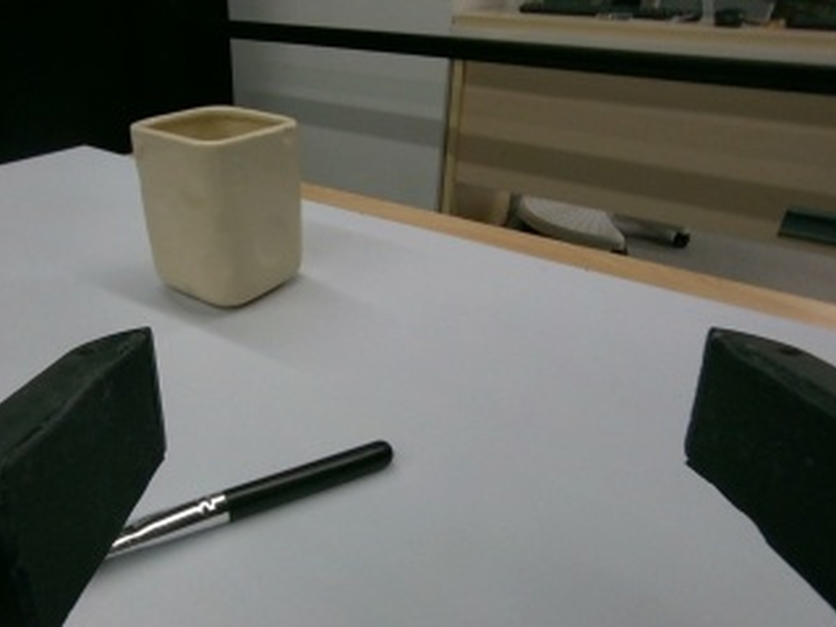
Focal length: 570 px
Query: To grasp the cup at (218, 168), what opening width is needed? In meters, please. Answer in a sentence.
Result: In reality, the cup at (218, 168) is 0.095 m wide.
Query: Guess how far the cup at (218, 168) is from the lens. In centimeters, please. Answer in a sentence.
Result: The cup at (218, 168) lies at roughly 30.9 cm from the camera.
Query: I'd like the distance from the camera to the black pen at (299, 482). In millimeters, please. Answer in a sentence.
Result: Relative to the camera, the black pen at (299, 482) sits at a depth of 229 mm.
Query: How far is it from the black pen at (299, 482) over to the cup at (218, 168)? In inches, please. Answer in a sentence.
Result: The straight-line distance between the black pen at (299, 482) and the cup at (218, 168) is 6.9 in.
